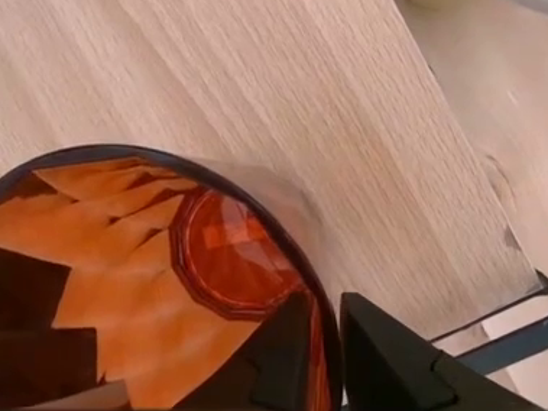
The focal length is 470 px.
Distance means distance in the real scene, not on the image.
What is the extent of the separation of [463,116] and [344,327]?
0.869 feet

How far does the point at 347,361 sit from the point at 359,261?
10.3cm

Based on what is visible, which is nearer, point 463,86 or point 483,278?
point 483,278

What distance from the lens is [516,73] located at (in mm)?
307

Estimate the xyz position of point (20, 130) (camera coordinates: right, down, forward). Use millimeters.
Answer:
(-112, -33, 211)

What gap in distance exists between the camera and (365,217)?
0.191m

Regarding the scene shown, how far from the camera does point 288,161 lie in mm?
193

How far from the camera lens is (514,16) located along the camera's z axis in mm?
303

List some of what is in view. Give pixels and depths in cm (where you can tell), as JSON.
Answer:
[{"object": "orange patterned cup", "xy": [116, 300]}, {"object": "dark bracket", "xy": [537, 314], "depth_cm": 16.3}]

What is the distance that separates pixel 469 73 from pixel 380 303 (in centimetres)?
19.4

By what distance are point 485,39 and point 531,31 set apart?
0.029m

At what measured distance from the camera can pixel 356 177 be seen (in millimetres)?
189

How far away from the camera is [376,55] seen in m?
0.182

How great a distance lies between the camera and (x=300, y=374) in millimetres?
69

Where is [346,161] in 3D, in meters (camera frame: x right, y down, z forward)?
(0.029, -0.018, 0.189)

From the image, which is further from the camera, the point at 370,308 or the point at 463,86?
the point at 463,86

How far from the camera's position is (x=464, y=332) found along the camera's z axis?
0.191m

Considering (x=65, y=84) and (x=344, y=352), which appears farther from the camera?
(x=65, y=84)
